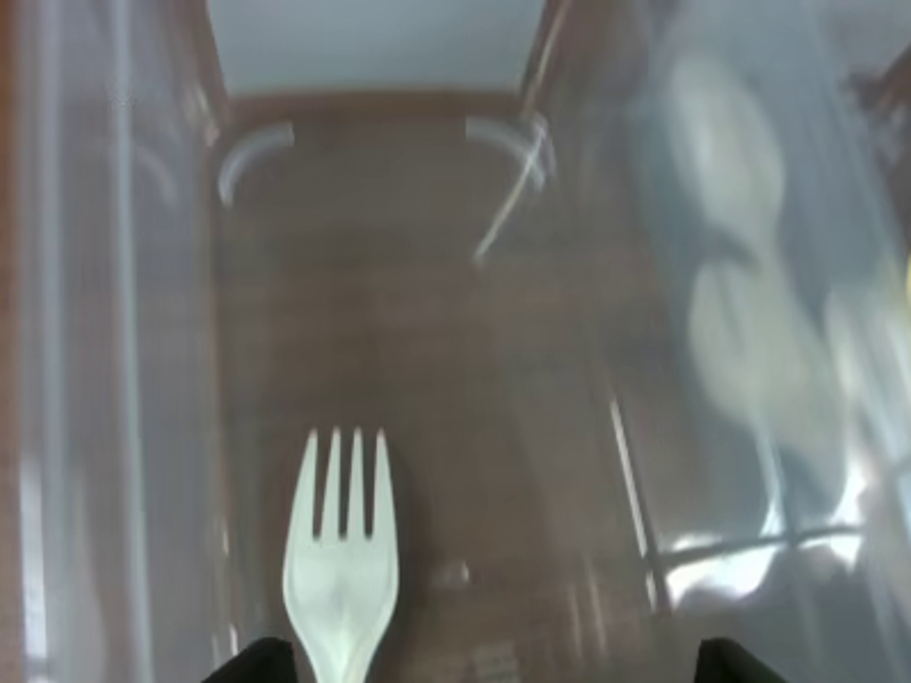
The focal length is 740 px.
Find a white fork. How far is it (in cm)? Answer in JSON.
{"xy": [343, 579], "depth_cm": 19.4}
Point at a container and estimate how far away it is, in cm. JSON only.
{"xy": [514, 229], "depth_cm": 23.5}
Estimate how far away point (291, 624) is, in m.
0.19
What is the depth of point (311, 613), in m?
0.19
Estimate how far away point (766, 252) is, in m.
0.25
